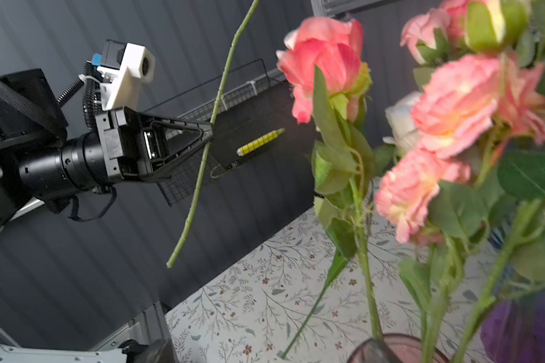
Relative to the end effector, the purple vase falls on the right.
The forward distance from the fingertips along the gripper's axis to the purple vase is 176 millimeters.
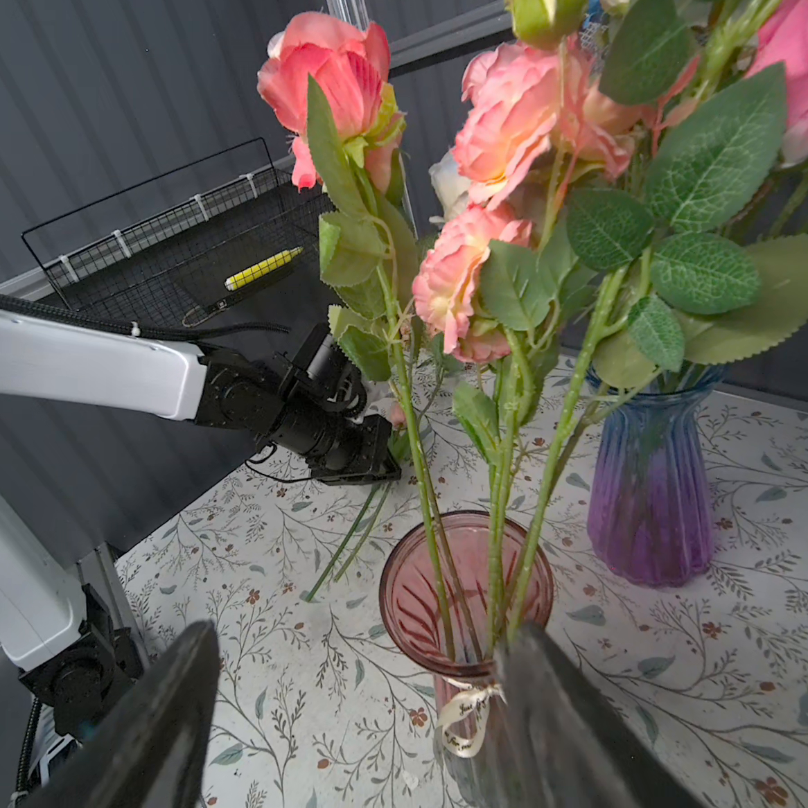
Relative to the end effector, the purple vase seen at <648, 517> falls on the right.
The forward distance from the fingertips along the gripper's axis to the purple vase seen at <648, 517> is 244 millimeters.
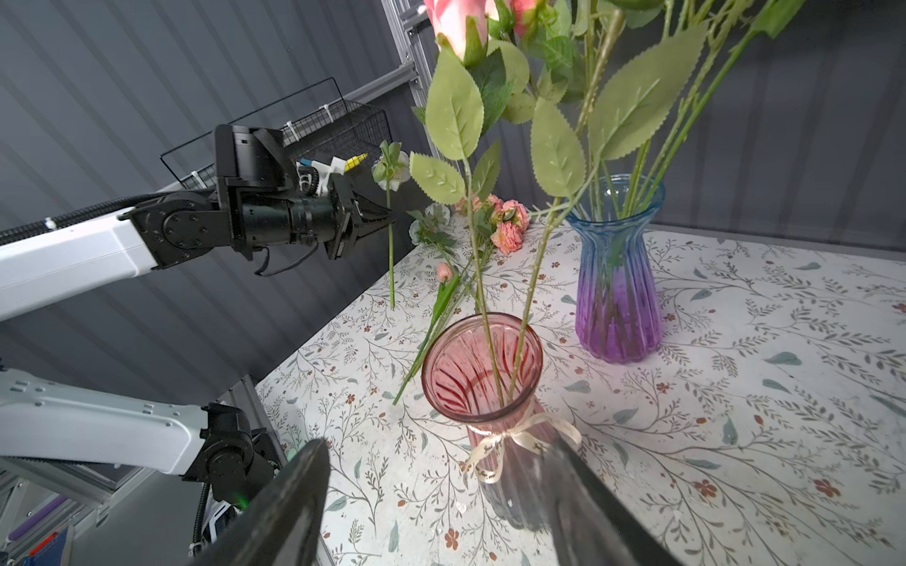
Relative to the end effector, the pink vase seen at <457, 374> falls on the right.
The forward distance from the fingertips along the gripper's axis to the blue-to-purple vase seen at <618, 313> is 260 millimeters.
